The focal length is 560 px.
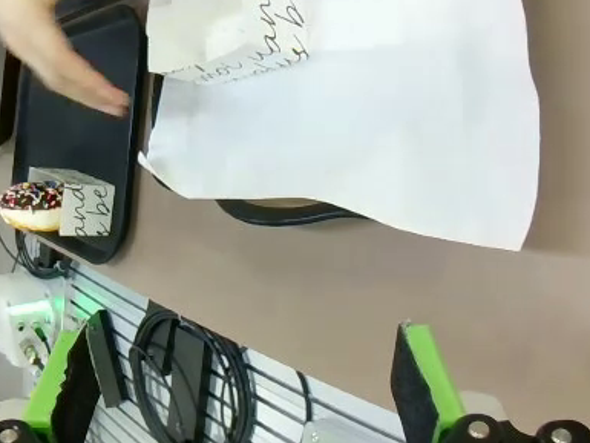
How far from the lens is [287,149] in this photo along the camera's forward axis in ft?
1.15

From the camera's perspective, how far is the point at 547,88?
252 millimetres

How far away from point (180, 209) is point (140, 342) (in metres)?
0.35

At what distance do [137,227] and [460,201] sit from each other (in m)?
0.33

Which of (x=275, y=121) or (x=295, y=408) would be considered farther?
(x=295, y=408)

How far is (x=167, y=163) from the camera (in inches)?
16.35

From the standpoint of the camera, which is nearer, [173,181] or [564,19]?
[564,19]

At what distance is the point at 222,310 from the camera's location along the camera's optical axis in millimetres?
420

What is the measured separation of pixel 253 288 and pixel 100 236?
225 mm

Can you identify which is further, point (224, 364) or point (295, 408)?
point (224, 364)

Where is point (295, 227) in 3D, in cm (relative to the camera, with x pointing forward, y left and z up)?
(37.0, 0.0, -0.4)

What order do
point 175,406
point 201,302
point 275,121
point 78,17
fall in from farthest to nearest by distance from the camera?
point 175,406, point 78,17, point 201,302, point 275,121

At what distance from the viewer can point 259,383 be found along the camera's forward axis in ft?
1.98

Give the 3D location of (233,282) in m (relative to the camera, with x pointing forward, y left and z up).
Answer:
(0.411, 0.045, -0.046)

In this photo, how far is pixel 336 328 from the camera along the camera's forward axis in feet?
1.14

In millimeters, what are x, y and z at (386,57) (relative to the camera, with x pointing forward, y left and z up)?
(299, -53, 91)

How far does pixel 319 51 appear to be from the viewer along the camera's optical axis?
33.4 centimetres

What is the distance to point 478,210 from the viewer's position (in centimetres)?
25.4

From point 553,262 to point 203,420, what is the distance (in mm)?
530

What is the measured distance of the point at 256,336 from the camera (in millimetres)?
395

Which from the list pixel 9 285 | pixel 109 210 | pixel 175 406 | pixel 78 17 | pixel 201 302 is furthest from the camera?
pixel 9 285

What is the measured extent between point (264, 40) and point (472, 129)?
0.14 metres

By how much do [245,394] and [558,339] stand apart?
42.9cm
